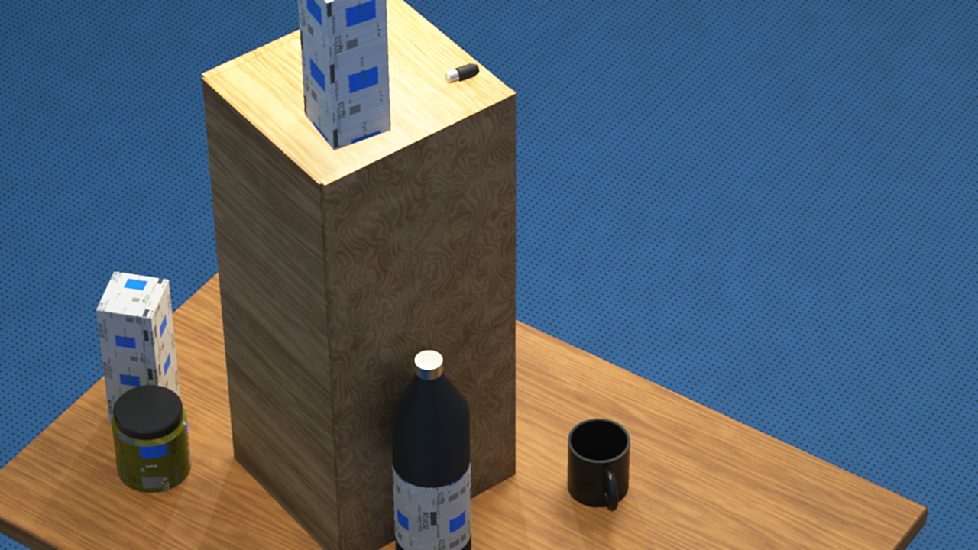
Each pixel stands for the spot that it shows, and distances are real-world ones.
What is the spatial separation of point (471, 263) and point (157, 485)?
51.3 centimetres

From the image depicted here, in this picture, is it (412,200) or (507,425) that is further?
(507,425)

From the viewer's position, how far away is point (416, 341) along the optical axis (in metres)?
3.499

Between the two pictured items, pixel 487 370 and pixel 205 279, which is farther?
pixel 205 279

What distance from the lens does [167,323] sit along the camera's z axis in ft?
12.348

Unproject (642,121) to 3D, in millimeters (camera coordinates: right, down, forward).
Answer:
(253, -253, 5232)

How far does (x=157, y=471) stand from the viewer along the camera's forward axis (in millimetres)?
3711

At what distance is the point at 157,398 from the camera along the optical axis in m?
3.712

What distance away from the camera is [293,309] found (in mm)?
3452

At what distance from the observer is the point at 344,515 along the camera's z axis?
359.4 cm

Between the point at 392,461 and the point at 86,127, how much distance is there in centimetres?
181.9

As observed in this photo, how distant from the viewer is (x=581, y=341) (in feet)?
15.885

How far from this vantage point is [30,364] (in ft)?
15.780

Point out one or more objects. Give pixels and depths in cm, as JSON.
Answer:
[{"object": "box", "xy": [136, 335], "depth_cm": 371.4}, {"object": "plug", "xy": [462, 73], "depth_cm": 337.6}]

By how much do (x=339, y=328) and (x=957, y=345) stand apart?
5.490ft

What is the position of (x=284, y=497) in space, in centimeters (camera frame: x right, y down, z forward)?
(-23.9, 26.1, 370.4)

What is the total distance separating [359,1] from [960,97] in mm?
2275

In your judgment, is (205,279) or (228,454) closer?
(228,454)
